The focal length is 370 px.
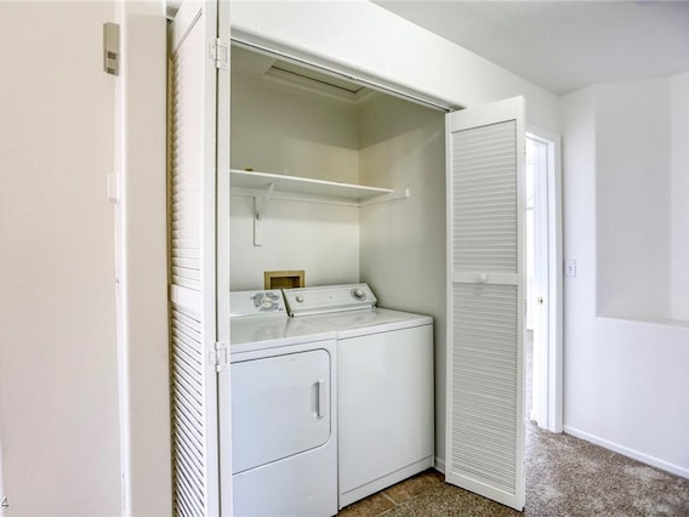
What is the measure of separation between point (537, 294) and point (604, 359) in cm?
60

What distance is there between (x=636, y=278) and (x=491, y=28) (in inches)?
77.8

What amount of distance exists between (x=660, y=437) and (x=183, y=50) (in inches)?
130

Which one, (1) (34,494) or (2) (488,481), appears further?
(2) (488,481)

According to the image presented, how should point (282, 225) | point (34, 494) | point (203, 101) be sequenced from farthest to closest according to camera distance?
point (282, 225)
point (34, 494)
point (203, 101)

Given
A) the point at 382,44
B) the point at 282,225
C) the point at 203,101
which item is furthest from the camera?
the point at 282,225

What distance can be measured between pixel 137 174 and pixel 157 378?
645mm

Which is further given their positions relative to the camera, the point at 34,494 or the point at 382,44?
the point at 382,44

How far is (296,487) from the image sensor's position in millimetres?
1702

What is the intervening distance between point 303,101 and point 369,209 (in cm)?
94

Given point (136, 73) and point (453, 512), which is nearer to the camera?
point (136, 73)

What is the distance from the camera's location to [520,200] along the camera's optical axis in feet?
6.34

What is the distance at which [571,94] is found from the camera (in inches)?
111

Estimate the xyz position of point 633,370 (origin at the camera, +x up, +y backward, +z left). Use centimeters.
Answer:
(-74, -252, -191)

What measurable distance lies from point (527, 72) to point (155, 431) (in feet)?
9.44

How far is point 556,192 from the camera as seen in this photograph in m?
2.80

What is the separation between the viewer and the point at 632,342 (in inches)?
99.5

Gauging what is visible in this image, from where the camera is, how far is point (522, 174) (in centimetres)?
193

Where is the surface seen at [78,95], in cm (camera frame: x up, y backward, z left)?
(56, -121, 92)

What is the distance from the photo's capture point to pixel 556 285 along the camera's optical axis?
2797 mm

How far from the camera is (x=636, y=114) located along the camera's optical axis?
8.77 feet

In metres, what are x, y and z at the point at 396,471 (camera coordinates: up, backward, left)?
(-1.23, -2.13, -0.29)

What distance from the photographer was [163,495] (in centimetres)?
116
